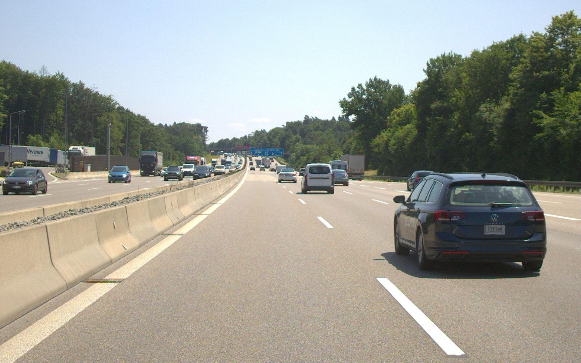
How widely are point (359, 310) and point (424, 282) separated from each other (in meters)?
3.08

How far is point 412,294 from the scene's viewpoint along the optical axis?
12.6 meters

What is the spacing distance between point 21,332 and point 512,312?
5076 millimetres

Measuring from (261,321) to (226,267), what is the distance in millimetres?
5516

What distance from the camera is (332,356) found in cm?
851

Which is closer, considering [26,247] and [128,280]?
[26,247]

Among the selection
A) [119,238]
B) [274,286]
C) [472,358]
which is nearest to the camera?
[472,358]

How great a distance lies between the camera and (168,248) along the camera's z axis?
19692 millimetres

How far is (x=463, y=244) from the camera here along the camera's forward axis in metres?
13.2

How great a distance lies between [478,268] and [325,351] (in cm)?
477

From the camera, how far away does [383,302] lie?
11964 mm

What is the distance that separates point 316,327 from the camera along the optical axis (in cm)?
1013

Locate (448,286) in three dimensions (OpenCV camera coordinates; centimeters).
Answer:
(209, 141, 1355)

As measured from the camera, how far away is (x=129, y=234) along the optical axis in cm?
1842

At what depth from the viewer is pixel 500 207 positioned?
13624 mm

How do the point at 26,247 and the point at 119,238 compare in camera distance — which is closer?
the point at 26,247

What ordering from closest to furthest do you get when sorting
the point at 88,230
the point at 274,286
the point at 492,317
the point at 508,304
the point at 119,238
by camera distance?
1. the point at 492,317
2. the point at 508,304
3. the point at 274,286
4. the point at 88,230
5. the point at 119,238

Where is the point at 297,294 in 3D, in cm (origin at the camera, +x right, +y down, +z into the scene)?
(11, 141, 1262)

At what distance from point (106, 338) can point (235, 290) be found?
12.5 ft

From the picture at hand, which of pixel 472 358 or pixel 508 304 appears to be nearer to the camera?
pixel 472 358

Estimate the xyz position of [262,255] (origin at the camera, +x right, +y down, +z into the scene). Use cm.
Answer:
(-45, 135, 1820)

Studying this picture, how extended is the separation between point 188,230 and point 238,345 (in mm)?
16232

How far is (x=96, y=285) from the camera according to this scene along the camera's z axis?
13466 mm
